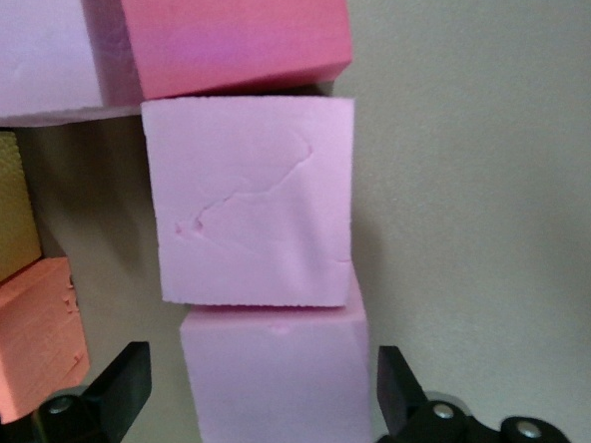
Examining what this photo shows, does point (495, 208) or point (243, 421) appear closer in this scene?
point (243, 421)

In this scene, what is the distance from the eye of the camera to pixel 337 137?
0.106 meters

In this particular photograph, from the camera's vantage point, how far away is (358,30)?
0.499 feet

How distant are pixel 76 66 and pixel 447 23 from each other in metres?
0.133

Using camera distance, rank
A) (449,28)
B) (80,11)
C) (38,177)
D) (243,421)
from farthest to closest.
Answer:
(38,177), (449,28), (243,421), (80,11)

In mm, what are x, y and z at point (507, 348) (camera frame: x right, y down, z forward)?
(102, 61, 186)

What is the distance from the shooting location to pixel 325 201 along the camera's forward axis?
0.111 m

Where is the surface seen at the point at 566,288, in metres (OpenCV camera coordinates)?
(0.124, 0.031, 0.178)

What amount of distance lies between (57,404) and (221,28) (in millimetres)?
109

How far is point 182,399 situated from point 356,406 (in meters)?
0.111

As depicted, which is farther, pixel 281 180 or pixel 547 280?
pixel 547 280

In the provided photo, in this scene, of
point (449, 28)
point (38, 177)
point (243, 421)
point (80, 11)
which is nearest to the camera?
point (80, 11)

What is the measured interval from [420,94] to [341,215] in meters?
0.078

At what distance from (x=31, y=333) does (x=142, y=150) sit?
8.6 centimetres

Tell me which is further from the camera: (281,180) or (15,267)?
(15,267)

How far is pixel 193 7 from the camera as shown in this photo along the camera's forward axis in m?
0.097

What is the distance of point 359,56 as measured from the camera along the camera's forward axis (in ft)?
0.507

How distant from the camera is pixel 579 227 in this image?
0.558 feet

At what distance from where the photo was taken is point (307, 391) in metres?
0.126

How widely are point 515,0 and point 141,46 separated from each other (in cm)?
13.9

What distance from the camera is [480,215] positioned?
17.0cm

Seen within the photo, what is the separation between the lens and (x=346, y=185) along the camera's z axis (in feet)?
0.360

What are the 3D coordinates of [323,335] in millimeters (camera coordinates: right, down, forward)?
(9, 35, 120)
